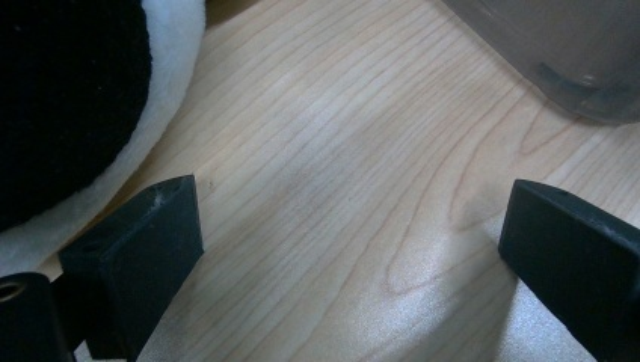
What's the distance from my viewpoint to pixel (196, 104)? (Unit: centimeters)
About 12cm.

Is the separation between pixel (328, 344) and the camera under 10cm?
Yes

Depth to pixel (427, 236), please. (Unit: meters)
Approximately 0.10m.

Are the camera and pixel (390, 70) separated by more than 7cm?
Yes

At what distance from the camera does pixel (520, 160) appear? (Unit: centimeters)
Looks like 11cm.

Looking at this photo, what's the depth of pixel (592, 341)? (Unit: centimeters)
Estimated at 6cm.

